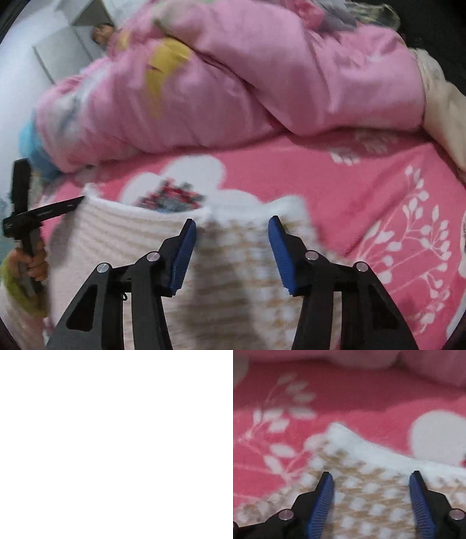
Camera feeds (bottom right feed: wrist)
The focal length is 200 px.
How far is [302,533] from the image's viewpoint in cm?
7.7

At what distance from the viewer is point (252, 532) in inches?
3.07

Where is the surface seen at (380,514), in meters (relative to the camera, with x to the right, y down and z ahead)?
(0.019, 0.045, 0.122)

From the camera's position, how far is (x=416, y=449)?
180 millimetres

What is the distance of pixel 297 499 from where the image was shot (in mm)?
98

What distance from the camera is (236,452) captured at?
150mm

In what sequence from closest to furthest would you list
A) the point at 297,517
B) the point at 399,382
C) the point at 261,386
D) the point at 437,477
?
the point at 297,517 < the point at 437,477 < the point at 261,386 < the point at 399,382

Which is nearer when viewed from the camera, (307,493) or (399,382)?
(307,493)

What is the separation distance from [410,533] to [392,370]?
0.18 meters

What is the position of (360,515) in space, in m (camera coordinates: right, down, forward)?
(0.006, 0.044, 0.122)

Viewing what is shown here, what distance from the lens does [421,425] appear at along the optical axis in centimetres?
19.2

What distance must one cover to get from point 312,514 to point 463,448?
0.17 metres

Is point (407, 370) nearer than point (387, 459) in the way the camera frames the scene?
No

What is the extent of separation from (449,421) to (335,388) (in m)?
0.13

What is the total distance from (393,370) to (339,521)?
0.578 ft

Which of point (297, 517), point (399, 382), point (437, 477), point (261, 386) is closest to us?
point (297, 517)

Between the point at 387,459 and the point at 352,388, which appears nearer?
the point at 387,459

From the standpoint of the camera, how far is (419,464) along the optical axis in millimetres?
148

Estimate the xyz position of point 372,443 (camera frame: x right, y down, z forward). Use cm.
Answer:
(2.0, -0.1, 17.6)

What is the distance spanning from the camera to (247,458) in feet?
0.49

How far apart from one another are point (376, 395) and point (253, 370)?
0.13m

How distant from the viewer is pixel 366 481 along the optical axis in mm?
135
